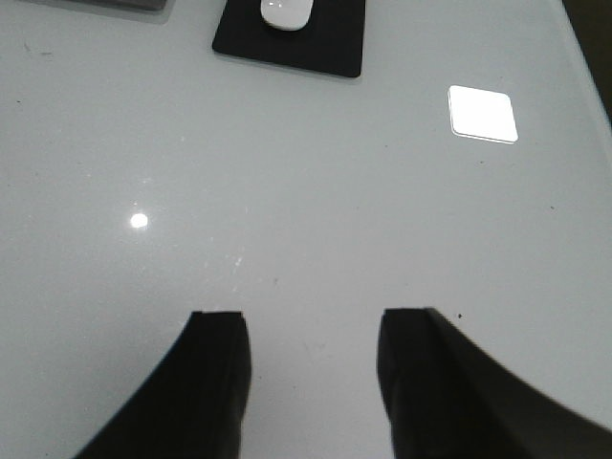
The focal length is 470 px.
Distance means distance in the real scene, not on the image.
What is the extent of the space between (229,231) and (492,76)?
0.368 m

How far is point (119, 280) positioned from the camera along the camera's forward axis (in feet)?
1.170

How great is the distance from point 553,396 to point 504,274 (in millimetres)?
100

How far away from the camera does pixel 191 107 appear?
460 millimetres

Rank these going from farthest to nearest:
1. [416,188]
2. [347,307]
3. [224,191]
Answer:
[416,188], [224,191], [347,307]

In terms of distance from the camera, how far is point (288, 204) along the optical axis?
0.415m

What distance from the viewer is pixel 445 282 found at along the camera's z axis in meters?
0.395

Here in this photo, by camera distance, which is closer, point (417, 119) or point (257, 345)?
point (257, 345)

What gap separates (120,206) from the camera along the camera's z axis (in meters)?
0.391

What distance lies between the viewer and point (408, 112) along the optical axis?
49.9 cm

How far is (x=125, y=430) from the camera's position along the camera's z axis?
2.93 inches

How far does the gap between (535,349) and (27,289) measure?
38.7 cm

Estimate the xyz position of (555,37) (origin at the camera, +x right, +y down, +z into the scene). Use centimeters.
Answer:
(32.3, -23.2, 61.0)

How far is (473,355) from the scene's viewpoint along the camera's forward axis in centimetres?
9.0

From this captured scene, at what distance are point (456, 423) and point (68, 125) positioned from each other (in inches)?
17.18

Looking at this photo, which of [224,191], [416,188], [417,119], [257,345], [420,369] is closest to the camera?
[420,369]

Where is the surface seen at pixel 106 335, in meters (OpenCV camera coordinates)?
(-0.138, 0.082, 0.334)

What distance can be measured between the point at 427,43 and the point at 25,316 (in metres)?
0.501

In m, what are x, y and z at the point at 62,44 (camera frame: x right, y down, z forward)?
(-0.243, -0.176, 0.481)

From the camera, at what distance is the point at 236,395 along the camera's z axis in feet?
0.318

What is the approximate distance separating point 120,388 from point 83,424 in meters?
0.029

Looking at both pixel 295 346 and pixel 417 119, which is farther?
pixel 417 119
